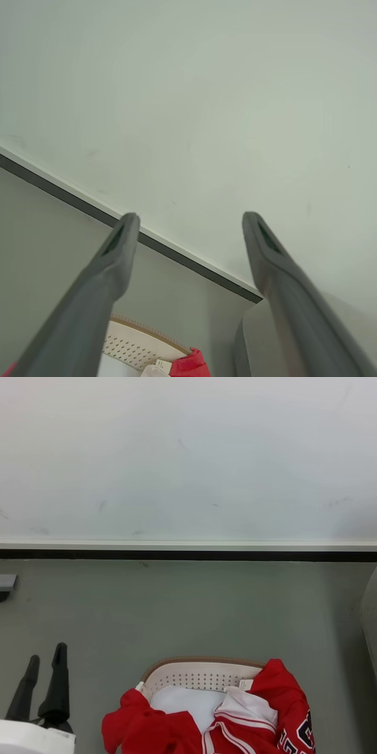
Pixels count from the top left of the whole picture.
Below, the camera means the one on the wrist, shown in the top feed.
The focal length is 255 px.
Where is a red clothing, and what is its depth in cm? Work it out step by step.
Pixel: (189, 363)
Edge pixels: (171, 362), (205, 362)
Size in pixels = 205 - 171 = 34 px
Real size ≈ 6.5 cm
Depth = focal length · real size / size in pixels = 255 · 6.5 / 34 = 48.8 cm
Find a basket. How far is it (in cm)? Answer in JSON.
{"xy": [132, 343], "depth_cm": 48.7}
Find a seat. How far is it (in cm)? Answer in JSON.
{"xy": [253, 335], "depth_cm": 66.6}
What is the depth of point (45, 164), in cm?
71.6
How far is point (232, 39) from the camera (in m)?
0.558
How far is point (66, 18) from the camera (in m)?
0.537
